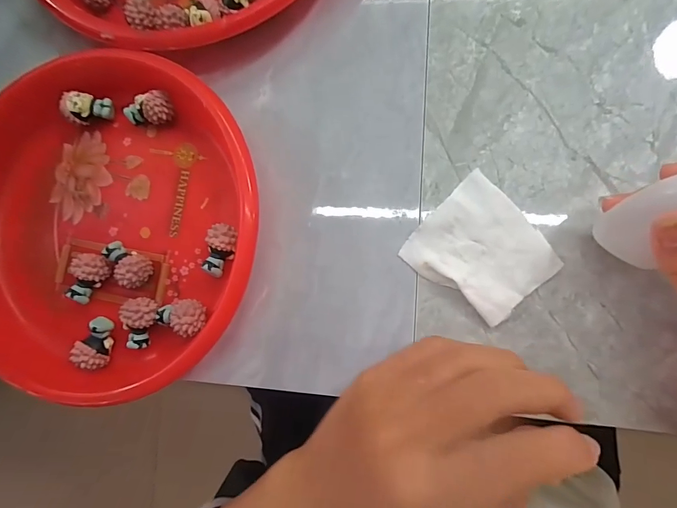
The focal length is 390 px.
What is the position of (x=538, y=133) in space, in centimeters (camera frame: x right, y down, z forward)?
(10.8, -6.5, 20.9)

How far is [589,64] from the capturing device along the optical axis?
0.681 ft

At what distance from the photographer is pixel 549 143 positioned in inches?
8.19

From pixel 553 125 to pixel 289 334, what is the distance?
184 millimetres

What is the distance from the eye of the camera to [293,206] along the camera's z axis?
22.7 centimetres

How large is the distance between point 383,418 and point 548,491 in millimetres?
256

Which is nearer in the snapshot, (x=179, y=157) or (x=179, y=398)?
(x=179, y=157)

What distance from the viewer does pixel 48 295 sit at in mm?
271

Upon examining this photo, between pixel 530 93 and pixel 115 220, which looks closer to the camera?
pixel 530 93

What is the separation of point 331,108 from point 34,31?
0.811 feet

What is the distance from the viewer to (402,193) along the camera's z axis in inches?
8.63

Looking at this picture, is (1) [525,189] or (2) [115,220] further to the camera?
(2) [115,220]

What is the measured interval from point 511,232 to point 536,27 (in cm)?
11.4

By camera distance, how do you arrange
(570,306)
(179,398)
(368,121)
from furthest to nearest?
(179,398) > (368,121) > (570,306)

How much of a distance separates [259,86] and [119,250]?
0.424ft

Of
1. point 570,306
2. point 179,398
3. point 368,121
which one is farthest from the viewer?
point 179,398

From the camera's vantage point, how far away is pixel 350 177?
0.225 m

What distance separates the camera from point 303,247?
0.733ft

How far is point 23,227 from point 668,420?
1.287ft

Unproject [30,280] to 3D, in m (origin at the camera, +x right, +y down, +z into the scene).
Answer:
(-0.207, 0.018, 0.261)

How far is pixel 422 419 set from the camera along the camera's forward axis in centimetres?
14.4

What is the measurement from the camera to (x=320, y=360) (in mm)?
220

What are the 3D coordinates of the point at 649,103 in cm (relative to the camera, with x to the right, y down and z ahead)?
(16.1, -7.8, 20.2)
